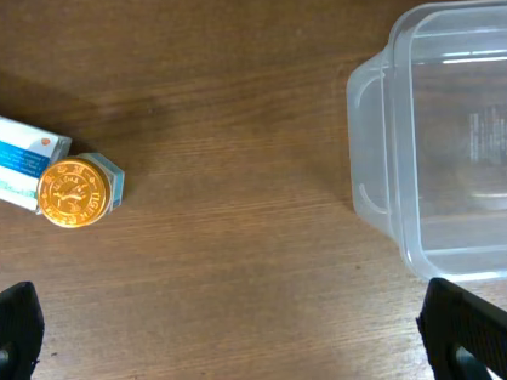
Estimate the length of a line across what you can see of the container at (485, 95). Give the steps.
True span: about 13.2 cm
Edges: (481, 0), (499, 277)
Span in the image = sqrt((499 - 481)^2 + (277 - 0)^2) = 278 px
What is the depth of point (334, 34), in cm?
27.8
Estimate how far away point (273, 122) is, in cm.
27.7
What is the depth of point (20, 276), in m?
0.27
